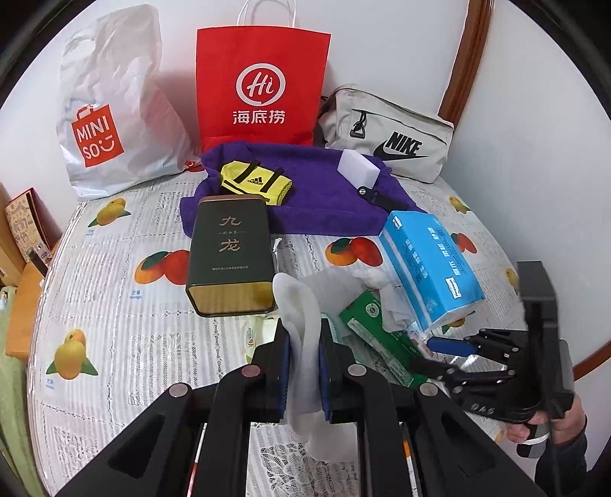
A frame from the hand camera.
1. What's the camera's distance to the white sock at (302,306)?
11.5cm
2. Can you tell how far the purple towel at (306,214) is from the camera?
29.6cm
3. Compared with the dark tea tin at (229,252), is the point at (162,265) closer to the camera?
no
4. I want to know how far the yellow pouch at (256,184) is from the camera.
33.6cm
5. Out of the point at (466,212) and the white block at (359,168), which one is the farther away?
the point at (466,212)
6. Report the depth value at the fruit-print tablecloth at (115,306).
20.6cm
